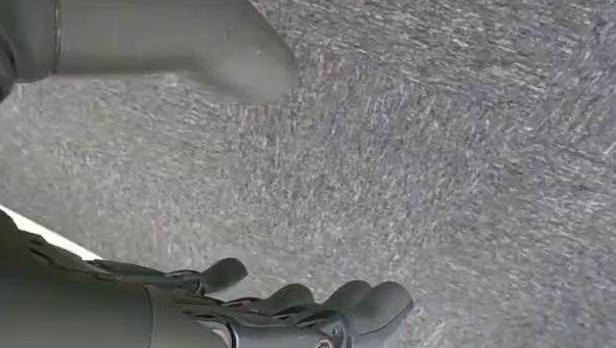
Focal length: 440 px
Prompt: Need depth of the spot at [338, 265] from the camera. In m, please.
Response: 0.965 m

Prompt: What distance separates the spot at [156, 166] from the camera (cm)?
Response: 100.7 cm

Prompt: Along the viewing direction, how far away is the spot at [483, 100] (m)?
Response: 0.649 m

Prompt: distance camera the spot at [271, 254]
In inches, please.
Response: 40.6 in

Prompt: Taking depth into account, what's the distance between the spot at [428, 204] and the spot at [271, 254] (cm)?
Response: 41.0 cm

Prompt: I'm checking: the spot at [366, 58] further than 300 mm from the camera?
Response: yep

